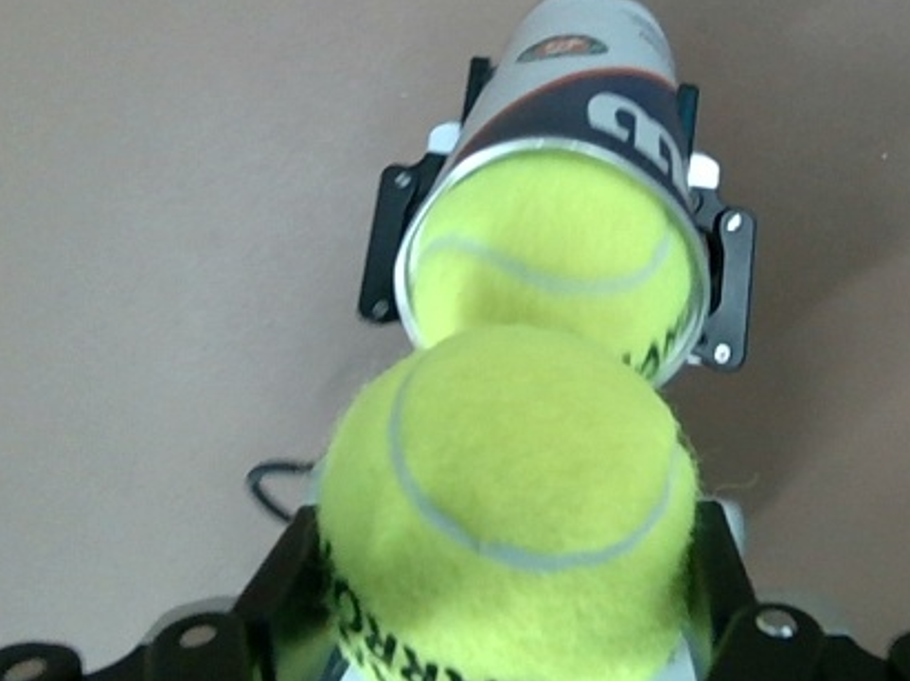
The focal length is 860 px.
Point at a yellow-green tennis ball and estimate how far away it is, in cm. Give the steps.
Location: (509, 482)
Edge pixels: (317, 514), (686, 550)
Size in the image = sqrt((686 - 317)**2 + (550 - 514)**2) = 371 px
True size ~ 5.8 cm
Depth = focal length * true size / size in the image = 860 * 5.8 / 371 = 13.4 cm
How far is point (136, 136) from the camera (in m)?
0.418
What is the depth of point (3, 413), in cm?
49.8
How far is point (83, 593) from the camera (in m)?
0.558
